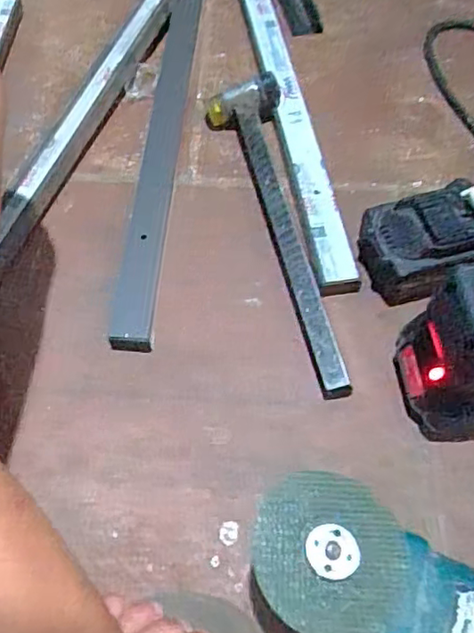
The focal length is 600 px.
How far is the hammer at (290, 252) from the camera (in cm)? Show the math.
Edge pixels: (246, 81), (326, 399)
Real span parallel to the image plane ≈ 31.0 cm
Span in the image = sqrt((326 - 246)^2 + (399 - 81)^2) = 328 px
Depth = focal length * real span / span in the image = 600 * 31.0 / 328 = 56.7 cm
